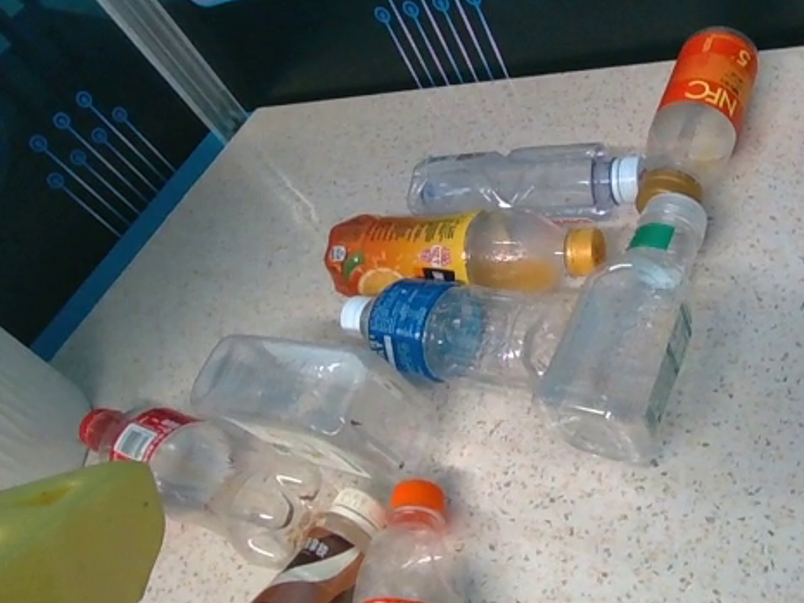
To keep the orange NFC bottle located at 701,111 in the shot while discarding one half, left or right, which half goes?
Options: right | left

left

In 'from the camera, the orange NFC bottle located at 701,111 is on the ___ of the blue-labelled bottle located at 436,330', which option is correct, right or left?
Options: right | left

right

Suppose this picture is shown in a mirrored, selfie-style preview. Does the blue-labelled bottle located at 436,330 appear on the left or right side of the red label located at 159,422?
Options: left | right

left

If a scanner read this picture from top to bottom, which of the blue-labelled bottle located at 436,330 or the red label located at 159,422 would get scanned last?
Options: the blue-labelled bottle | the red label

the red label

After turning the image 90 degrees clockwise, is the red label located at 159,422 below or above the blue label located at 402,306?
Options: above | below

above

